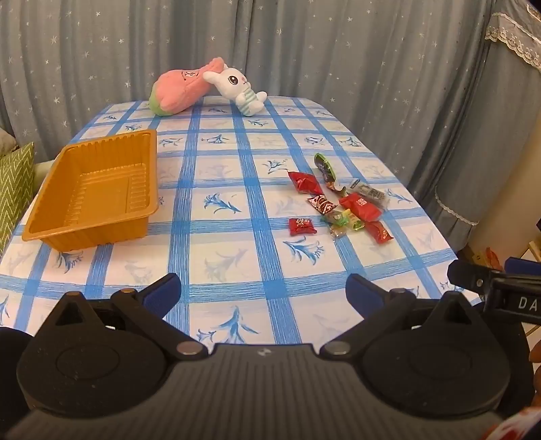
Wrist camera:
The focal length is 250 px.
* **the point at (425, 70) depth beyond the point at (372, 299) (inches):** 30.5
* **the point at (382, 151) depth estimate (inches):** 48.2
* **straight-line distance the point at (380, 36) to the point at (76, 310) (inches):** 48.5
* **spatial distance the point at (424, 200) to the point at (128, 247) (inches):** 64.7
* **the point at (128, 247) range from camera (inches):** 12.5
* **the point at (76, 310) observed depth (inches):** 2.8
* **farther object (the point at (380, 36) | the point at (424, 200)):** point at (424, 200)
